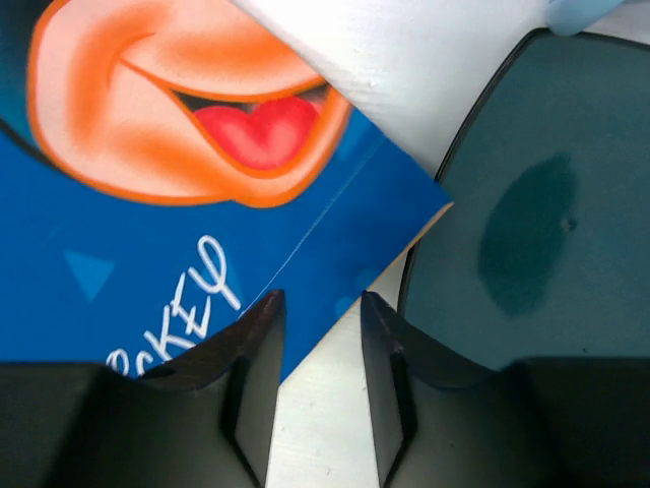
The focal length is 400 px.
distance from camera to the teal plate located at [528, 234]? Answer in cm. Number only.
20.9
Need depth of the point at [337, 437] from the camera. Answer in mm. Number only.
261
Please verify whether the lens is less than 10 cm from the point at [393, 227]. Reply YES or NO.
NO
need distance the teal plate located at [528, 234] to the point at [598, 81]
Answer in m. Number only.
0.079
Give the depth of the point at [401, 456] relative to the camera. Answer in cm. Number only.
7.0
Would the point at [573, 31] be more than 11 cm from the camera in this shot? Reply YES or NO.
YES
